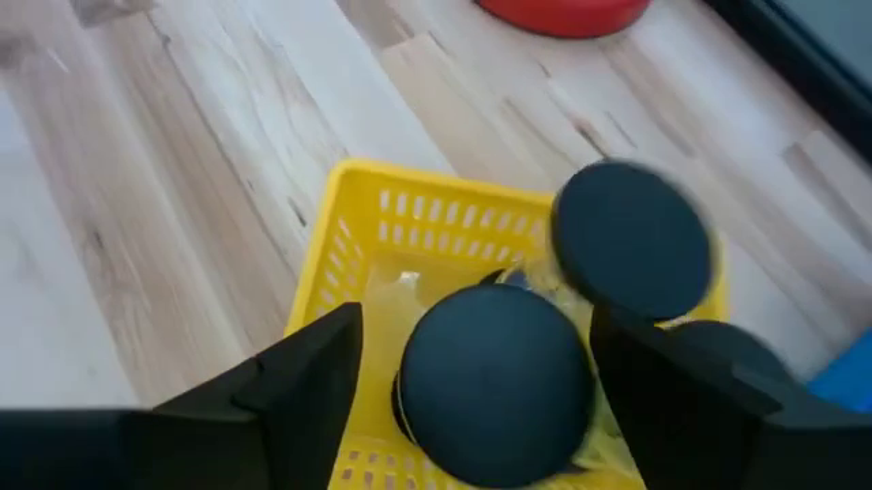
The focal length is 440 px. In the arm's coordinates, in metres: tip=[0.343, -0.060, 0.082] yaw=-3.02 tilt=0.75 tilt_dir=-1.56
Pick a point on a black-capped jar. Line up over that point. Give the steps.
Black-capped jar: at (495, 369)
Going straight down, the gripper lands at: (480, 323)
Error right in the image ≈ 0.002 m
Error up in the image ≈ -0.011 m
Image right, in the arm's axes = (cos(yaw), sin(yaw)) = (cos(-3.02), sin(-3.02)) = (-0.993, -0.121)
Image up, in the arm's axes = (-sin(yaw), cos(yaw)) = (0.121, -0.993)
Move = error right × image right + error up × image up = 0.002 × (-0.993, -0.121) + (-0.011) × (0.121, -0.993) = (-0.003, 0.011) m
Target = tip + move = (0.343, -0.060) + (-0.003, 0.011) = (0.340, -0.049) m
Distance to move = √((-0.003)² + 0.011²) = 0.011 m
Lined up to begin with (within 0.02 m)? 0.011 < 0.02, so yes
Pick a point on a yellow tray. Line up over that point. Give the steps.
Yellow tray: at (359, 203)
Going straight down, the gripper lands at: (480, 323)
Error right in the image ≈ -0.037 m
Error up in the image ≈ 0.060 m
Image right, in the arm's axes = (cos(yaw), sin(yaw)) = (cos(-3.02), sin(-3.02)) = (-0.993, -0.121)
Image up, in the arm's axes = (-sin(yaw), cos(yaw)) = (0.121, -0.993)
Move = error right × image right + error up × image up = -0.037 × (-0.993, -0.121) + 0.060 × (0.121, -0.993) = (0.044, -0.055) m
Target = tip + move = (0.343, -0.060) + (0.044, -0.055) = (0.387, -0.115) m
Distance to move = √(0.044² + (-0.055)²) = 0.070 m
Lined up to begin with (within 0.02 m)? 0.070 ≥ 0.02, so no
